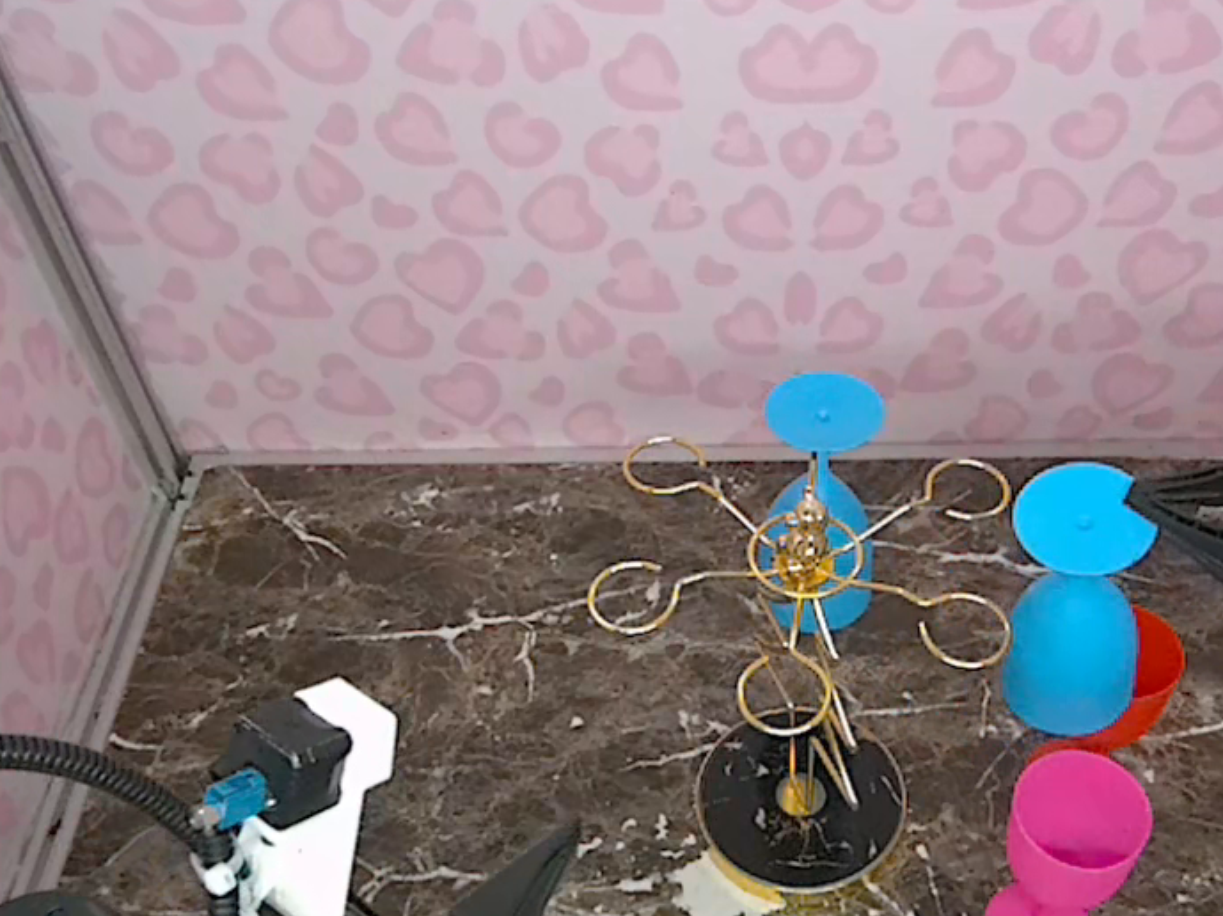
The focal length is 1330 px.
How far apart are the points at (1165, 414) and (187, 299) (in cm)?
88.2
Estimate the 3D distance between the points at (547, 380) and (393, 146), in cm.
25.3
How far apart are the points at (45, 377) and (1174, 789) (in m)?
0.96
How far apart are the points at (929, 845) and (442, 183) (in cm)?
63.5
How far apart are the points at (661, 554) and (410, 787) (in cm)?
29.4
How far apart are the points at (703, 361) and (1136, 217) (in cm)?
38.3
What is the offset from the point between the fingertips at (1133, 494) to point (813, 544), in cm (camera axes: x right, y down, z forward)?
-17.0, 2.6, 3.9
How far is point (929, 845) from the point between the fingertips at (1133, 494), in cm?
36.3
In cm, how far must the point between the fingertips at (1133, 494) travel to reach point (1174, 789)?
37.7
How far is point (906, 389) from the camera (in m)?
1.22
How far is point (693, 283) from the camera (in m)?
1.13
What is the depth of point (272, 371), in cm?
119.9
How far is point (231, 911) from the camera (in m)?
0.42
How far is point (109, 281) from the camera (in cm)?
111.1
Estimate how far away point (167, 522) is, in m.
1.23
